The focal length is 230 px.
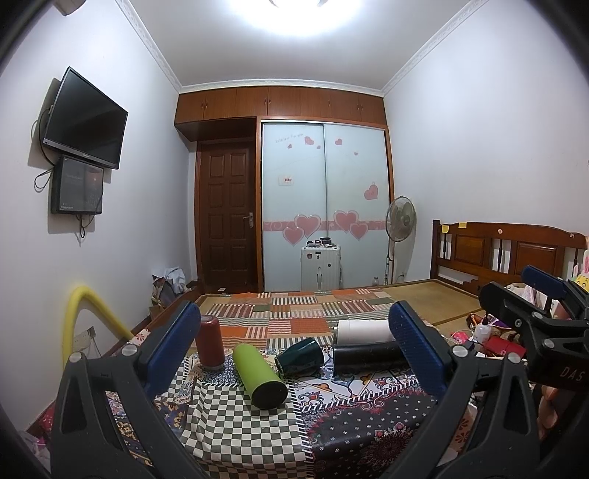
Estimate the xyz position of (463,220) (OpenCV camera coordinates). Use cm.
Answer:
(124.2, -12.5, 132.5)

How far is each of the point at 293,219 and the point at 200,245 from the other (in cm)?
136.4

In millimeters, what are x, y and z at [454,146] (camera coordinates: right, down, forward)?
(1228, -694, 1321)

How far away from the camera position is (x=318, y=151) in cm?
232.3

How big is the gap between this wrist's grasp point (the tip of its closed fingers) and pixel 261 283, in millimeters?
2257

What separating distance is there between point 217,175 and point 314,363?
2833mm

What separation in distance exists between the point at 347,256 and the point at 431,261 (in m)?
0.939

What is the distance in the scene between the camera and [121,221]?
1.295 metres

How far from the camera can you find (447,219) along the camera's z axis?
1.525 meters

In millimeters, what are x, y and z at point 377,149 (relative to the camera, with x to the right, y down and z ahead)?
(958, -1016, 2367)

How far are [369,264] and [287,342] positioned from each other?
1.796 metres

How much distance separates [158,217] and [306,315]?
170.8 centimetres

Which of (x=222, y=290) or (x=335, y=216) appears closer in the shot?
(x=335, y=216)

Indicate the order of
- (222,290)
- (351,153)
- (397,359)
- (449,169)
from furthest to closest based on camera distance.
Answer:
(222,290) → (351,153) → (449,169) → (397,359)

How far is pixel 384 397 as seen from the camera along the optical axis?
306 millimetres

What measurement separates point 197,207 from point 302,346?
276.9cm

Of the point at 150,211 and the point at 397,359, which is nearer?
the point at 397,359

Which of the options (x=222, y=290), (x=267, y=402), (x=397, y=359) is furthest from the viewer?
(x=222, y=290)

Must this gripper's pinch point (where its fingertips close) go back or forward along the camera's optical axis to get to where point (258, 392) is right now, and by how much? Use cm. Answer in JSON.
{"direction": "forward", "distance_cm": 16.4}

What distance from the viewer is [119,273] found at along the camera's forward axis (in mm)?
1230

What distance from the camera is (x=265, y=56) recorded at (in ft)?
5.568

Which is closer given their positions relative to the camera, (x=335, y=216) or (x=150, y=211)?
(x=150, y=211)

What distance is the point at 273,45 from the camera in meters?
1.524

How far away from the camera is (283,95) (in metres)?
2.206

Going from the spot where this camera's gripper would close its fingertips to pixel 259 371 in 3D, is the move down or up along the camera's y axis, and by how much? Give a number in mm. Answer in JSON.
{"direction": "down", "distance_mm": 194}

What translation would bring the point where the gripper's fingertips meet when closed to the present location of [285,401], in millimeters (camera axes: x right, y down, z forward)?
(-16, 256, 193)

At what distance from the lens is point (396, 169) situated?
230.0cm
